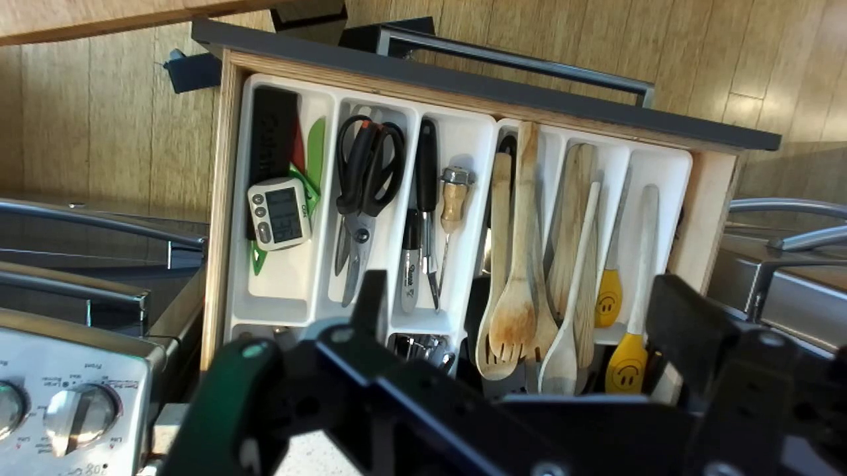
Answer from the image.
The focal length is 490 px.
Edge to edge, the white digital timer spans 62 millimeters.
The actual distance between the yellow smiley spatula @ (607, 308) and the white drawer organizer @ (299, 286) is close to 426 millimeters.
